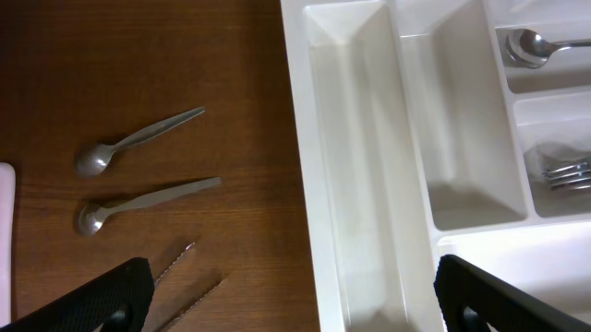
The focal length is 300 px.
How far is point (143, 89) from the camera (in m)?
0.289
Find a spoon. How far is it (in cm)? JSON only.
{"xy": [93, 160], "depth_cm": 26.9}
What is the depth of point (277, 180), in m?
0.279
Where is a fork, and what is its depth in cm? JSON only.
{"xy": [567, 176], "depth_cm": 28.1}
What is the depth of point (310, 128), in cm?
23.7
